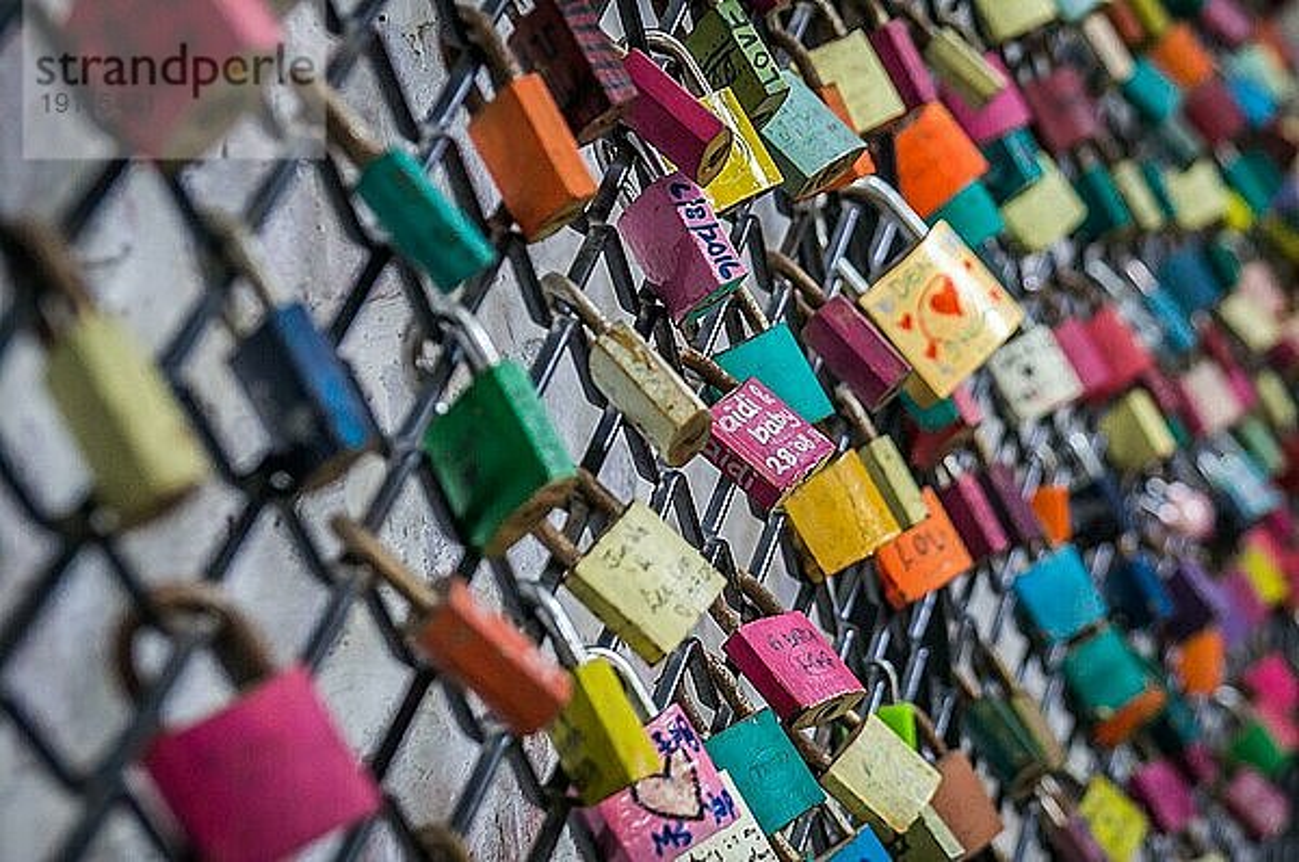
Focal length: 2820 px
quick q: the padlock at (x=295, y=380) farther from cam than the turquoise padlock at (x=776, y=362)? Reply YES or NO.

NO

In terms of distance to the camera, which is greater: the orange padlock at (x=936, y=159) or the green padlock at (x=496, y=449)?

The orange padlock

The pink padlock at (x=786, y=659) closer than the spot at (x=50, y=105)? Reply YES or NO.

NO

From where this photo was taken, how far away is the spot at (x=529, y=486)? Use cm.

Around 67.8 cm

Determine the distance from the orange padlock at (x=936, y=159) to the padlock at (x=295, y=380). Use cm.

Around 36.1 cm

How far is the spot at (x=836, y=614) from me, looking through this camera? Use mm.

Around 917 mm

